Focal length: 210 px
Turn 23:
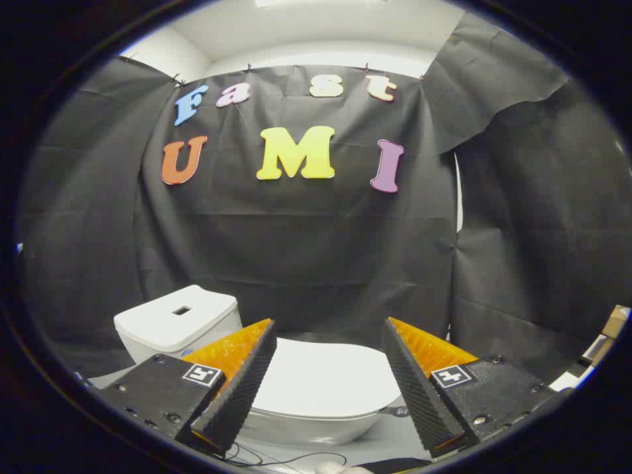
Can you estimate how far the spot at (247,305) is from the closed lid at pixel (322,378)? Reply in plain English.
I get 79.4 cm.

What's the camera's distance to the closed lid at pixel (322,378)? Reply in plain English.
About 45.0 cm.

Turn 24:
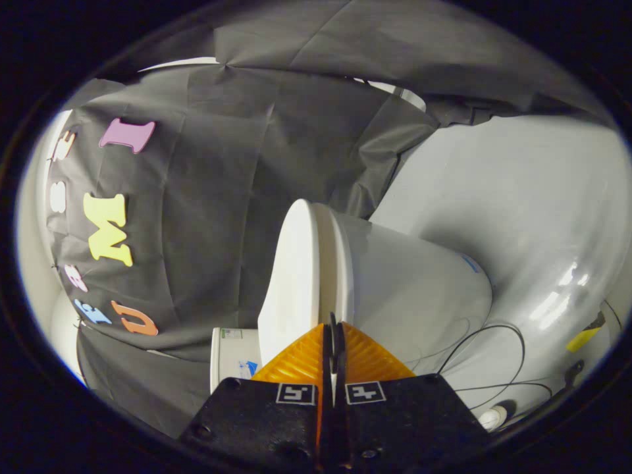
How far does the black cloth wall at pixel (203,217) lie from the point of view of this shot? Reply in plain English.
Depth: 86.3 cm.

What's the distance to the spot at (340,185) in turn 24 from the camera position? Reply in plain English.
It's 101.1 cm away.

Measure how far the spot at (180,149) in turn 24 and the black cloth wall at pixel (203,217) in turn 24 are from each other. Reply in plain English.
Close to 38.4 cm.

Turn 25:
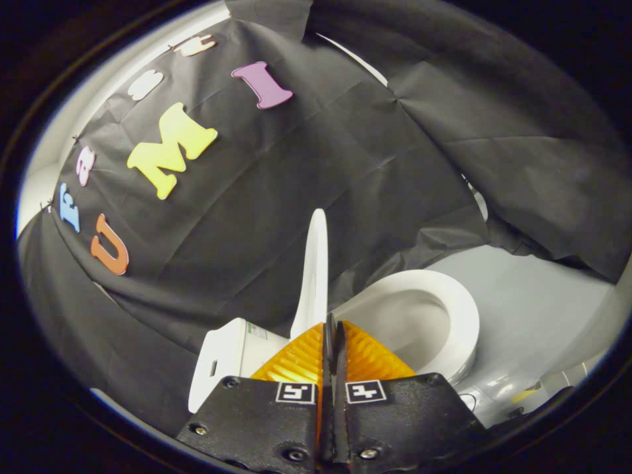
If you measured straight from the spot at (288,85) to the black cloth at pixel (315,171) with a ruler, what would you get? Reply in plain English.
The distance is about 50.6 cm.

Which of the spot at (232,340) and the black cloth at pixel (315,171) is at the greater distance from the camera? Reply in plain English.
I'd go with the black cloth at pixel (315,171).

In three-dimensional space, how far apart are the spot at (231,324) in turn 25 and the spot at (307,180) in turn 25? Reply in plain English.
It comes to 72.2 cm.

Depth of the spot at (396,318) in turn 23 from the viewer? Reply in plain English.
Roughly 107.3 cm.

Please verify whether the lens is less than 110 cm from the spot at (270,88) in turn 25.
Yes.

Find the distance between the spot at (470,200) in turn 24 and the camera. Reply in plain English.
Estimated at 52.8 cm.

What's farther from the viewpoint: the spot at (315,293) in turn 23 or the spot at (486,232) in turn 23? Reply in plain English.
I think the spot at (315,293) in turn 23.

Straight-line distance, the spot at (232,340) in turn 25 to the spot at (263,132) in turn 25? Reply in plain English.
They're about 86.4 cm apart.

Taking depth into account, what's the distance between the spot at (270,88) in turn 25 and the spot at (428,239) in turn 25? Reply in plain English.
roughly 117.9 cm

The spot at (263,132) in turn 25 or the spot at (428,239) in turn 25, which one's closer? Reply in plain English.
Should be the spot at (263,132) in turn 25.

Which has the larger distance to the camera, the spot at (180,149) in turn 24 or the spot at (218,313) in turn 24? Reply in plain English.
The spot at (218,313) in turn 24, I'd say.

